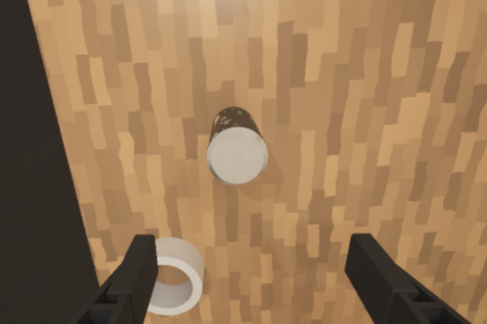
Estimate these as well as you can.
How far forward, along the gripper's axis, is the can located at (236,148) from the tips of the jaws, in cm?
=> The can located at (236,148): 15.8cm.
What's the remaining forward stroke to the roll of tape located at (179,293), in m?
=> 0.267m from the fingertips.
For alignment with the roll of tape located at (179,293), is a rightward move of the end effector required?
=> No.
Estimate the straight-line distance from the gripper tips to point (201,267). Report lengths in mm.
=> roughly 346mm
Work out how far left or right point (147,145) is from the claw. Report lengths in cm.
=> My estimate is 10.7cm left.
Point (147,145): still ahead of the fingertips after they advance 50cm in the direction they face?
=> No.
